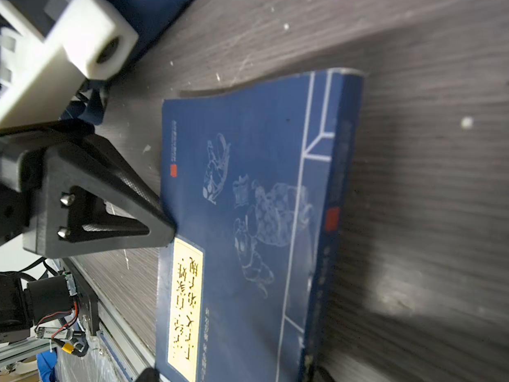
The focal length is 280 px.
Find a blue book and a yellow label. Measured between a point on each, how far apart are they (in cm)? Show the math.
Blue book: at (258, 146), depth ≈ 10.2 cm
Yellow label: at (187, 257), depth ≈ 15.4 cm
Difference across the image ≈ 5.7 cm
Depth difference = 15.4 - 10.2 = 5.2 cm
Total distance = √(difference across the image² + depth difference²) = √(5.7² + 5.2²) = 7.7 cm
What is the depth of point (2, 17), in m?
0.142
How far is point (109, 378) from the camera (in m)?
0.374
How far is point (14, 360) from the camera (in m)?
0.706
